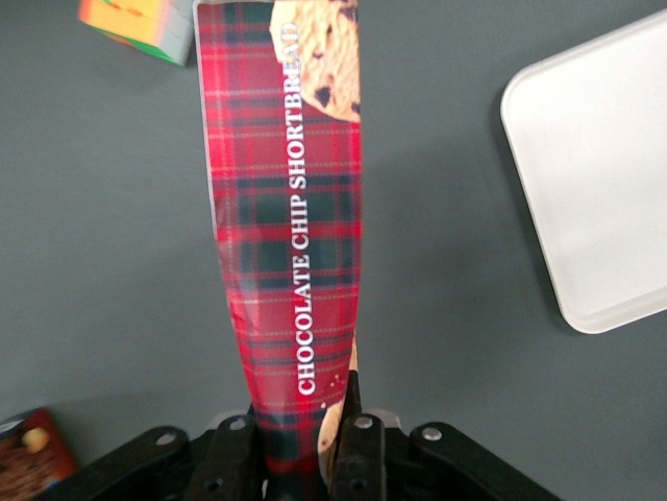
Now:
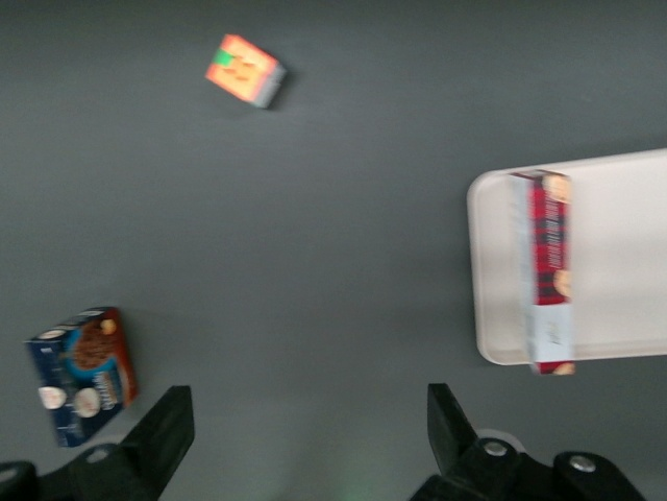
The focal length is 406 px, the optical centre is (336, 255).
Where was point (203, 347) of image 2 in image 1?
[187, 426]
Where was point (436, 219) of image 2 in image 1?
[466, 158]
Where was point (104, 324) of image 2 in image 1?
[29, 437]
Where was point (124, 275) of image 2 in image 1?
[44, 357]
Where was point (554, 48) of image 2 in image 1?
out of view
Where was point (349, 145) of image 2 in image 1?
hidden
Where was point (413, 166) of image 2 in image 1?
[417, 92]
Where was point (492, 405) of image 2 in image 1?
[598, 390]
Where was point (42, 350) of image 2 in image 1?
out of view
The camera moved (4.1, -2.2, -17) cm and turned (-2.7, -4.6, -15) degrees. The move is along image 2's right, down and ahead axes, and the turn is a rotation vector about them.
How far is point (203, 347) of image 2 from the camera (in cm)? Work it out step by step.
Match in image 1: (187, 426)
Lens distortion: small
With the camera's turn undone = (187, 426) rotated by (2.7, 4.6, 15) degrees = (190, 362)
Disparity in y = 362 - 347 = 15 px
Pixels from centre = 362 - 255 = 107 px
Depth = (focal length * move down - pixels from centre * move ahead) / disparity = (406 * (-2.2) - 107 * (-17)) / 15 = (-893.2 - (-1819)) / 15 = 925.8 / 15 = 61.7 cm
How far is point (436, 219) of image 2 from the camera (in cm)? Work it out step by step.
Match in image 1: (466, 158)
Lens distortion: small
With the camera's turn undone = (466, 158) rotated by (2.7, 4.6, 15) degrees = (529, 177)
Disparity in x = 529 - 436 = 93 px
Pixels from centre = 529 - 336 = 193 px
Depth = (focal length * move right - pixels from centre * move ahead) / disparity = (406 * 4.1 - 193 * (-17)) / 93 = (1664.6 - (-3281)) / 93 = 4945.6 / 93 = 53.2 cm
